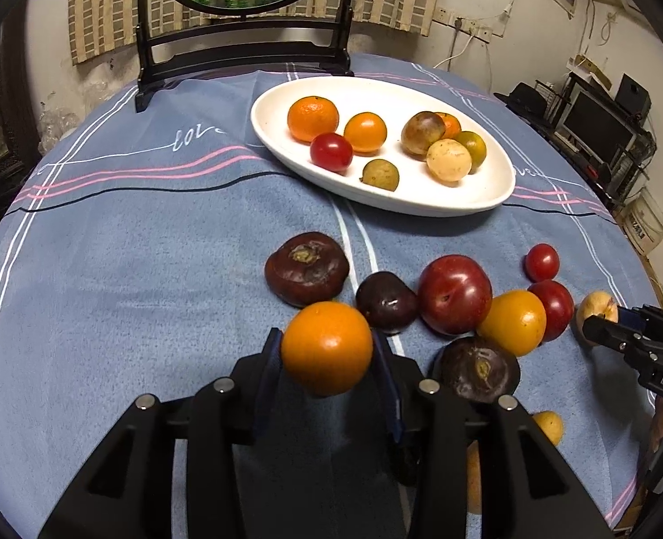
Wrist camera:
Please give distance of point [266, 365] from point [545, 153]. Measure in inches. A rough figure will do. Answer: 21
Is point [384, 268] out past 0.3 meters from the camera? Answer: No
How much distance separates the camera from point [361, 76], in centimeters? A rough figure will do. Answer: 39
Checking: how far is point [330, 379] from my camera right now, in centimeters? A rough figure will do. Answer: 9
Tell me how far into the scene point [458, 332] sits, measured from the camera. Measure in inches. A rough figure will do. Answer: 5
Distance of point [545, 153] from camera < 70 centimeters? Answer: Yes
